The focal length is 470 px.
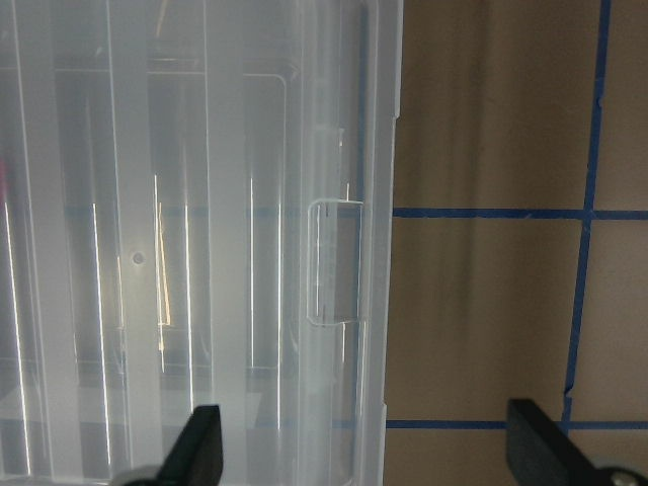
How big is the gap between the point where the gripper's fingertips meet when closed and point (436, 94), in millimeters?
382

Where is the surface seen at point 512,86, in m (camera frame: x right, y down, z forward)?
(0.185, -0.155, 0.465)

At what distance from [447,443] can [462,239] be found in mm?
233

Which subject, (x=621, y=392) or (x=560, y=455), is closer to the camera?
(x=560, y=455)

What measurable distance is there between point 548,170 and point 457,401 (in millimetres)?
265

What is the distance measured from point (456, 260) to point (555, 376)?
0.567 feet

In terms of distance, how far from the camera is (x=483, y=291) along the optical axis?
50.0cm

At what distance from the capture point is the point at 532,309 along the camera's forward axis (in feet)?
1.650

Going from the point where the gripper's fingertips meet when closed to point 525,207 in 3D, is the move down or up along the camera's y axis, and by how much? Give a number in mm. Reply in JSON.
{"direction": "up", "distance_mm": 95}

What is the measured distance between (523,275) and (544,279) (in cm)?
2.2

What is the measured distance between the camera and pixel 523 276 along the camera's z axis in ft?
1.632

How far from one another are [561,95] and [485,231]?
6.00 inches

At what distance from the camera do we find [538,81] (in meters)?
0.465

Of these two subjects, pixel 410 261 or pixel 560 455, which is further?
pixel 410 261

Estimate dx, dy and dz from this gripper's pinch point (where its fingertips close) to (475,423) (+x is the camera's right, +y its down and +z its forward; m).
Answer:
(0.155, 0.144, 0.365)

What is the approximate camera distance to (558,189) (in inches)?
18.98

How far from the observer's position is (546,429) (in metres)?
0.124

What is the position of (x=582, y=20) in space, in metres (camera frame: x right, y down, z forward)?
(0.249, -0.216, 0.455)

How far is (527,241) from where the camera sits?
0.491 meters

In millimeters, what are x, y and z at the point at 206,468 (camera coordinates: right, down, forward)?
(-33, 61, 128)

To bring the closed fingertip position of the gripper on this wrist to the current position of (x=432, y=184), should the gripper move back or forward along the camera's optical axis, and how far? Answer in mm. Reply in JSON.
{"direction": "forward", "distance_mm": 321}

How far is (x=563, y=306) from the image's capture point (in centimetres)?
50.2

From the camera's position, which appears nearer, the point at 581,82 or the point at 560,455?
the point at 560,455

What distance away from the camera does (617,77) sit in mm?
464

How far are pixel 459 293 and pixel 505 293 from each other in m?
0.049
